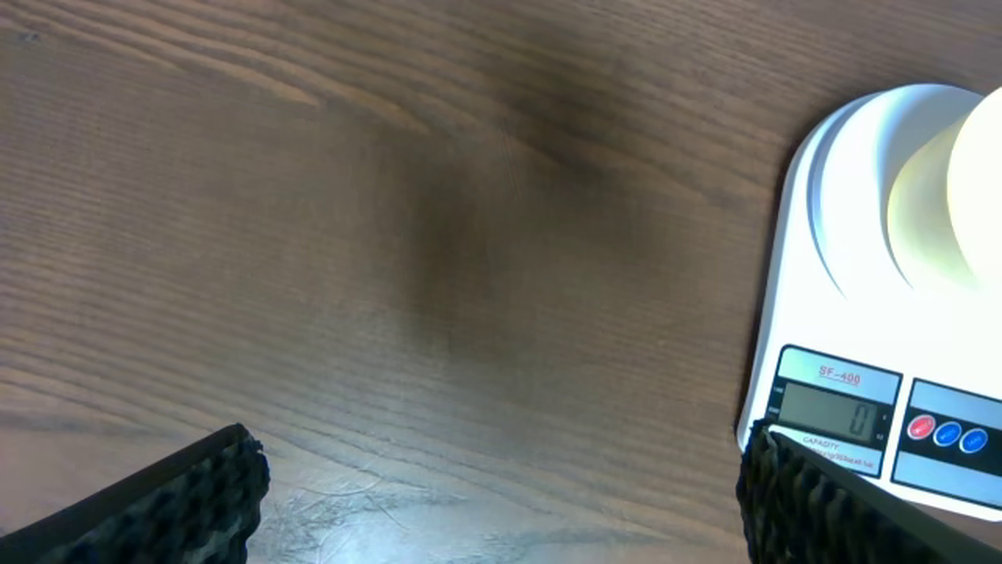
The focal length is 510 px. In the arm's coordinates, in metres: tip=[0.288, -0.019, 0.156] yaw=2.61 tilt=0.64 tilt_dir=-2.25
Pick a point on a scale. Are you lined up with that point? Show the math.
Scale: pixel (874, 386)
Going straight down, the gripper lands at: (464, 406)
Gap right in the picture ≈ 0.208 m
Gap up in the picture ≈ 0.012 m
Picture right, in the arm's axes = (cos(yaw), sin(yaw)) = (cos(2.61), sin(2.61)) = (-0.862, 0.507)
Picture up, in the arm's axes = (-sin(yaw), cos(yaw)) = (-0.507, -0.862)
Move = gap right · picture right + gap up · picture up = 0.208 · (-0.862, 0.507) + 0.012 · (-0.507, -0.862) = (-0.185, 0.095) m
New position = tip + move = (0.288, -0.019) + (-0.185, 0.095) = (0.103, 0.076) m
Length of the move = √((-0.185)² + 0.095²) = 0.208 m
Lined up (within 0.02 m)? 0.208 ≥ 0.02, so no
